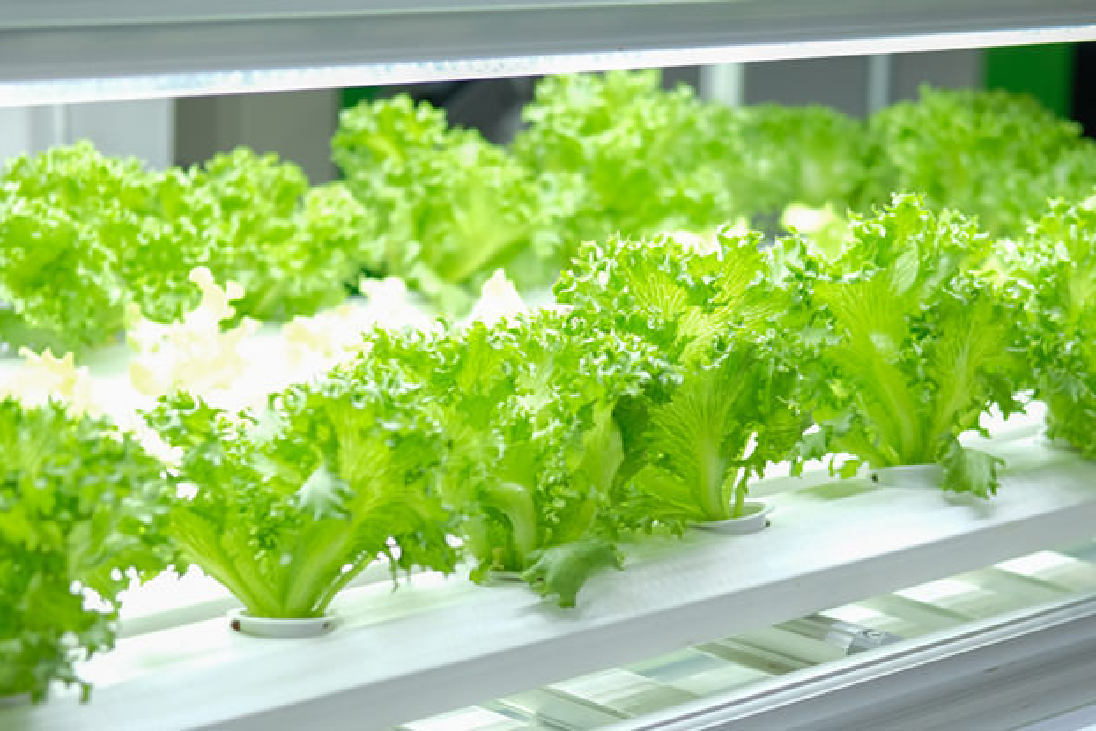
What's the depth to the curly leaf lettuce seen at (13,538)? Reply in plain English.
Around 1.59 meters.
